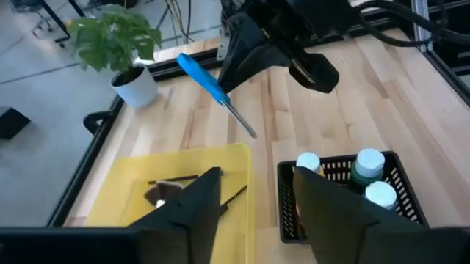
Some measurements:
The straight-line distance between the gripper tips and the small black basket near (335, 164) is 10.0 inches.
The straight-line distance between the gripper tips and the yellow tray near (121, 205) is 15.7 inches.
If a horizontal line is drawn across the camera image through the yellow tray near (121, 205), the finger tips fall above it.
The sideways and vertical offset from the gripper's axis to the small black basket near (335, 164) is 4.9 inches right and 3.8 inches down.
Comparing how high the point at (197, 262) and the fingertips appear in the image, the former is lower.
